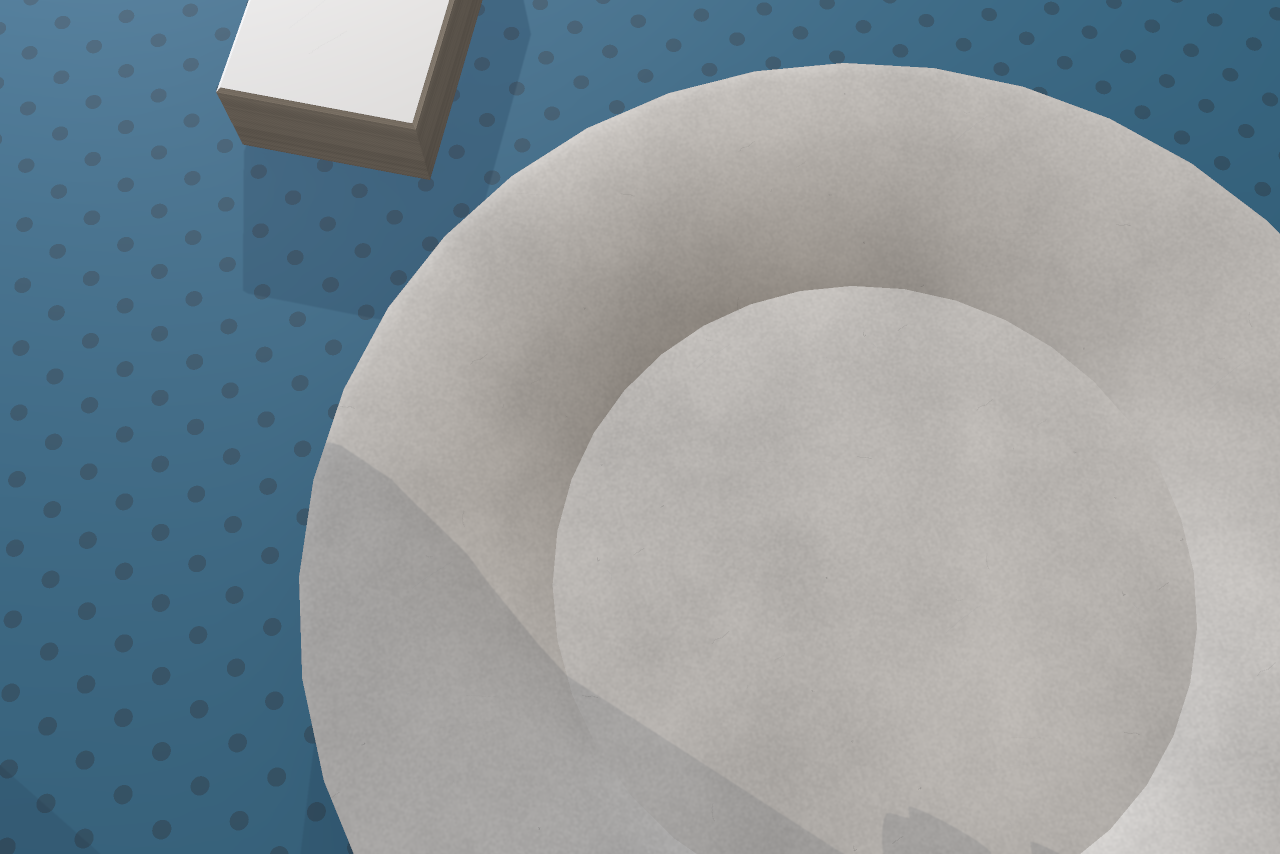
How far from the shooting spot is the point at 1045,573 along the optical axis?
0.898ft

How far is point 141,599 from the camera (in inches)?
10.89

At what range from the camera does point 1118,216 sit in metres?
0.29

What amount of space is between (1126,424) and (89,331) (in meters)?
0.21

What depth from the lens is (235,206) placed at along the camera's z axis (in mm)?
304

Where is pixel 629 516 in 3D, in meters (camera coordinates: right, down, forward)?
(-0.002, 0.017, 0.278)

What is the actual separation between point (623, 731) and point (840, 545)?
5.4 cm

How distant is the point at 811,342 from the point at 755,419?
2.0 cm

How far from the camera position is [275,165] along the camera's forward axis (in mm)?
307

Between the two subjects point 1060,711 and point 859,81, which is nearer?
point 1060,711

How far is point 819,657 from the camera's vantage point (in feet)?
0.88

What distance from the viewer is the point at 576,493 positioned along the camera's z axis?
0.916ft

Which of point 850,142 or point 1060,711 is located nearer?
point 1060,711

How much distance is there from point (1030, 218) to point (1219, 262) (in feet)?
0.12

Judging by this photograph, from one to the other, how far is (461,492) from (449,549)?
11mm

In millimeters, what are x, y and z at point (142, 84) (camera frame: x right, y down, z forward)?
(-108, -74, 314)

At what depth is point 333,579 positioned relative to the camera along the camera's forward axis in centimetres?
26.3

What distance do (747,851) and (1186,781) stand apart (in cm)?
8.0

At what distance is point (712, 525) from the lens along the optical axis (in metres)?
0.28

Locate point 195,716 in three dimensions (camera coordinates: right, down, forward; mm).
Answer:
(-83, 54, 269)

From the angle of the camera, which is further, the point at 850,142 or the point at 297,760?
the point at 850,142
